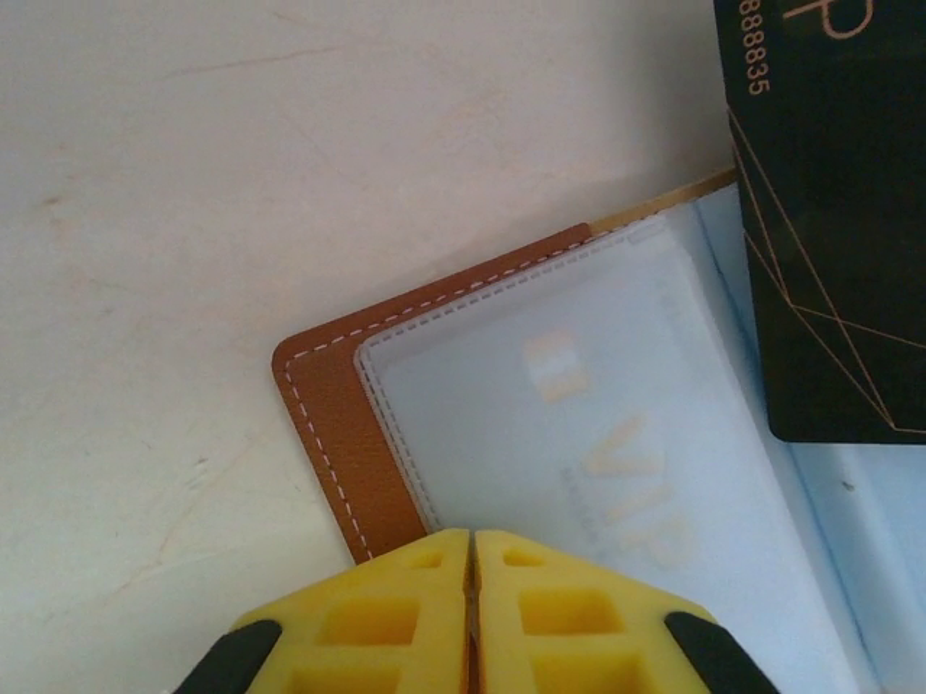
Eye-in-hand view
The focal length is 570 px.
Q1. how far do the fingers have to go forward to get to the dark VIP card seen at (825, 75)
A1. About 1.8 cm

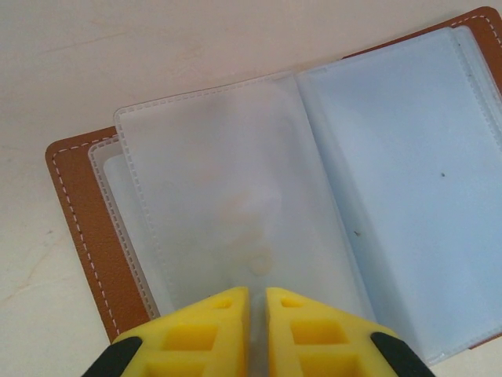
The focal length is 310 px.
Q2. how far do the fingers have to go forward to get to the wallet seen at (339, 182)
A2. About 2.0 cm

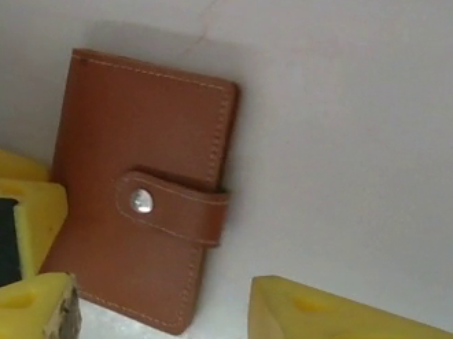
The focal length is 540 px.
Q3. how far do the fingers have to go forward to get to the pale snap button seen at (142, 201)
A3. About 10.6 cm

